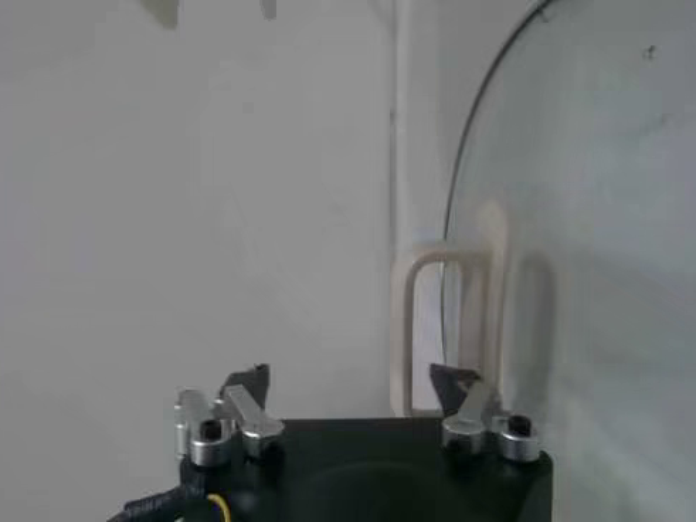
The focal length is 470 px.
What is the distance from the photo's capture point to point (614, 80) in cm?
17.2

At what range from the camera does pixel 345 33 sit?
537mm

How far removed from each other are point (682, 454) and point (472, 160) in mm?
202

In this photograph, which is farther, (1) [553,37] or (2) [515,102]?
(2) [515,102]

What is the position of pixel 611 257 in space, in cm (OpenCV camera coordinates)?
(9.7, -0.1, 17.6)

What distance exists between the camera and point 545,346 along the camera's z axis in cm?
22.4

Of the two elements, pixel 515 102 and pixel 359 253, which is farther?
pixel 359 253

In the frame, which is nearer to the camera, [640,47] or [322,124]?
[640,47]

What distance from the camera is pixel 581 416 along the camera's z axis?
19.7 cm

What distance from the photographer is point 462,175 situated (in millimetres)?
327

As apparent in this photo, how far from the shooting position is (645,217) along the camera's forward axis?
159 millimetres

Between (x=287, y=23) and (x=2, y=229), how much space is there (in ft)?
1.365

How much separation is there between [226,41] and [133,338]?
1.227ft

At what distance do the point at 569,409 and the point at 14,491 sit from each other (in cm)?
70.8

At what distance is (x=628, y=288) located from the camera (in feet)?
0.548

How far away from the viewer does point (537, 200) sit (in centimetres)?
22.8

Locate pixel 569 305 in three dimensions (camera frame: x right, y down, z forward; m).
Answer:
(0.095, 0.019, 0.204)

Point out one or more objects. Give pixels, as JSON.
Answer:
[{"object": "handle", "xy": [403, 326]}]
